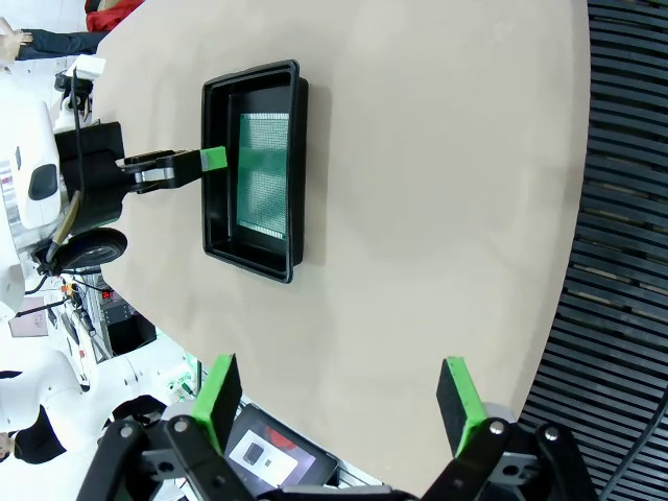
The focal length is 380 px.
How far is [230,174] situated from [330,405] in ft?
0.853

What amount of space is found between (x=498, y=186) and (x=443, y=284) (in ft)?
0.261

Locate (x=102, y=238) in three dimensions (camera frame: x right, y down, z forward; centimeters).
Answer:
(-21.8, -2.0, 30.2)

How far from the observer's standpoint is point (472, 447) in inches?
3.23

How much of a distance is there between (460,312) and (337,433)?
0.666 feet

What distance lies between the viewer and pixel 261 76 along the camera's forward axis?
0.292 m

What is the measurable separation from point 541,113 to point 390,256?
0.149 meters

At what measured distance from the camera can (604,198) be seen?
165 millimetres

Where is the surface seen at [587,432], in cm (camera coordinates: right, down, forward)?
(16.1, 11.1, 18.7)

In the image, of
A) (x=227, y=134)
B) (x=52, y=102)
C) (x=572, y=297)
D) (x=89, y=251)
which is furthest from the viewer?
(x=52, y=102)

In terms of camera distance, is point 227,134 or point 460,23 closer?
point 460,23

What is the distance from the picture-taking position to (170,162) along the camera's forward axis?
0.283 metres

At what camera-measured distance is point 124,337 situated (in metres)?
2.285

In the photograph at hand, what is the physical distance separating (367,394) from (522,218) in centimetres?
20.5

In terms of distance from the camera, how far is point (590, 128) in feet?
0.530

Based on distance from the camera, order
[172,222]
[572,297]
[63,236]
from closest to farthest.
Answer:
1. [572,297]
2. [63,236]
3. [172,222]

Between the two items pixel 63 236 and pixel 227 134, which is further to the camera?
pixel 227 134

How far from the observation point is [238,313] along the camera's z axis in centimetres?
43.0

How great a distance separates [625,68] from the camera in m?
0.138

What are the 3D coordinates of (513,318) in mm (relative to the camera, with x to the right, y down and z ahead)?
(117, 39, 231)

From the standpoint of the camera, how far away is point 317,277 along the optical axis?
0.336 m

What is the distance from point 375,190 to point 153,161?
0.611ft
